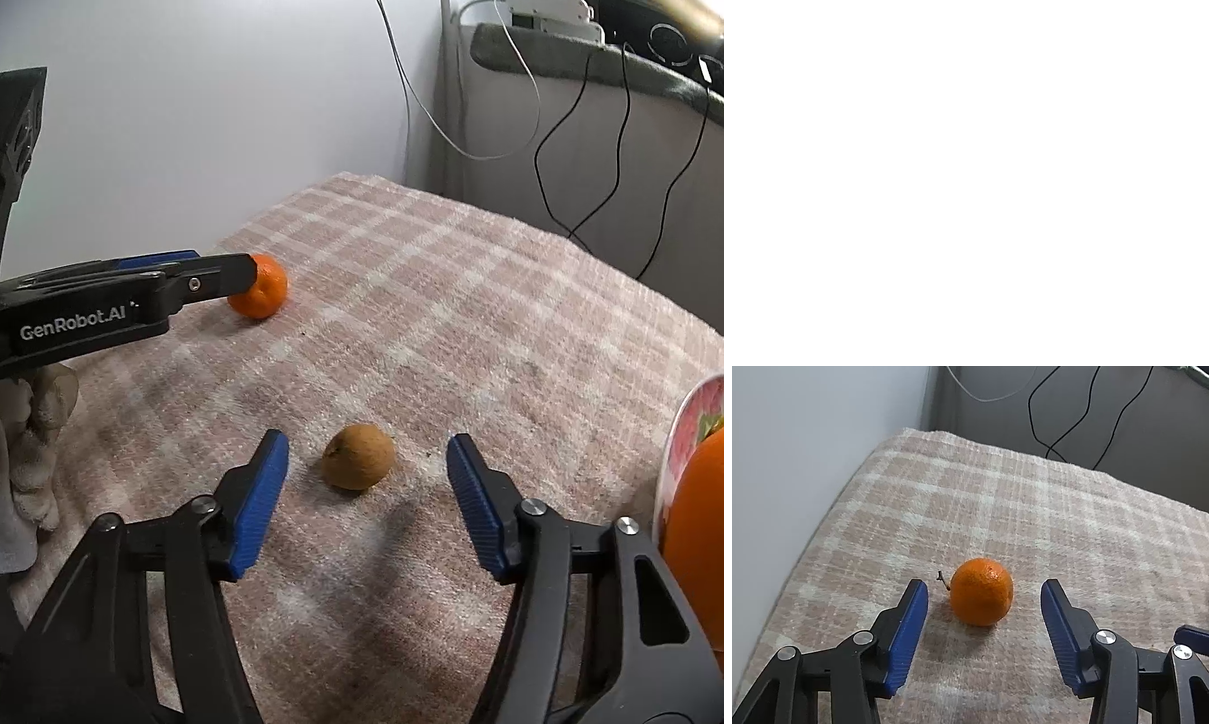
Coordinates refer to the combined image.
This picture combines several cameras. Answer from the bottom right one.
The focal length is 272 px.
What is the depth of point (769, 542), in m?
0.129
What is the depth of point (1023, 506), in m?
0.230
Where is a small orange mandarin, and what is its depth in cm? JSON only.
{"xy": [981, 592], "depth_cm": 13.2}
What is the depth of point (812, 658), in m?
0.066
